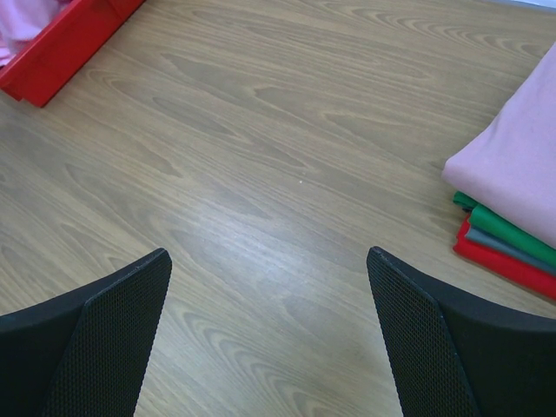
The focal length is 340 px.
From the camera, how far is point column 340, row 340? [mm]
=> ~314 mm
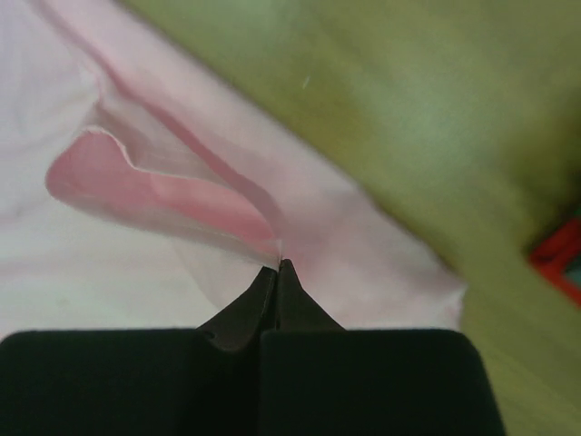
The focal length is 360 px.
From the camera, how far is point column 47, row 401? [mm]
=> ~30 mm
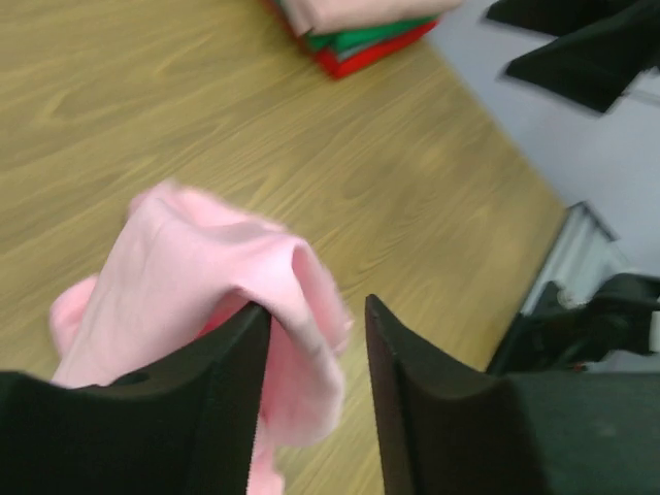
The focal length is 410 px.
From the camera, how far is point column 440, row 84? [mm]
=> ~637 mm
